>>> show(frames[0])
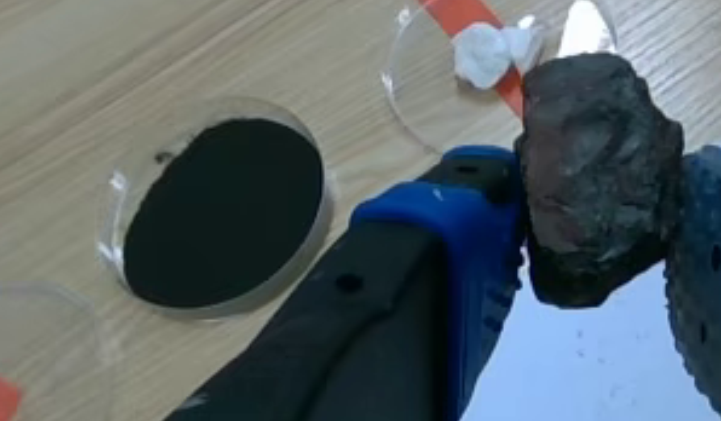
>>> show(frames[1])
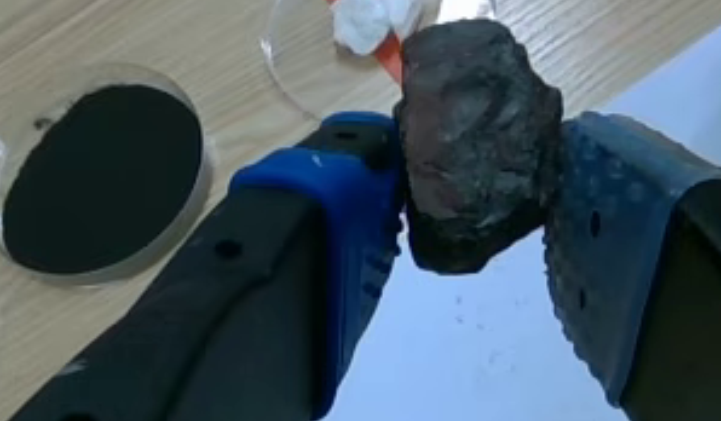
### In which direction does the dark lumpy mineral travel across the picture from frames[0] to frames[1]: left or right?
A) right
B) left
B)

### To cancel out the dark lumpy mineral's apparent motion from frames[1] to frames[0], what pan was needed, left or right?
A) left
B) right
B)

